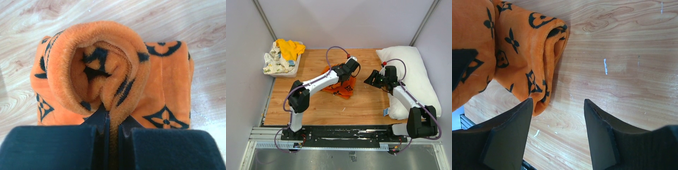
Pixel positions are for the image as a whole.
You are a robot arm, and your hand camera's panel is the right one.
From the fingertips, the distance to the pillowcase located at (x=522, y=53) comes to 16.7 cm.
